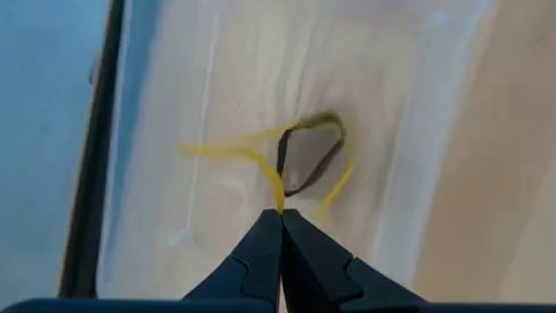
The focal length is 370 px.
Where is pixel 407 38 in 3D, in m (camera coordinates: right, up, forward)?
(0.069, 0.063, 0.202)

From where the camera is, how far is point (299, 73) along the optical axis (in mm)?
214

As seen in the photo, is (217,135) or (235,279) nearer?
(235,279)

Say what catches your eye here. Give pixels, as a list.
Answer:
- thin yellow rubber band (247, 152)

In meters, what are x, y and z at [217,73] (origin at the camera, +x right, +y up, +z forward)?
(-0.037, 0.051, 0.223)

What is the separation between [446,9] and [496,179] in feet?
0.30

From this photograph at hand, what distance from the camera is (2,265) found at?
0.875 feet

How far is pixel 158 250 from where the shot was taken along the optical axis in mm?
241

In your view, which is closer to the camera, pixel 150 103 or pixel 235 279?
pixel 235 279

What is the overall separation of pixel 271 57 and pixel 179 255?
0.14m

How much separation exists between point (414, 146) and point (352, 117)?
0.04 metres

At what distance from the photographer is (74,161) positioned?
9.70 inches

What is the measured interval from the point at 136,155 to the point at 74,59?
0.260ft

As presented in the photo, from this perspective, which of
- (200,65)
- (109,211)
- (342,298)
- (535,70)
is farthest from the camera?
(109,211)

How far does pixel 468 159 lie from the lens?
20.1 centimetres

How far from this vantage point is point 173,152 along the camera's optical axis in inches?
9.15

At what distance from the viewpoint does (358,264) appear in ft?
0.24

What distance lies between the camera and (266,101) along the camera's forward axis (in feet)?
0.72
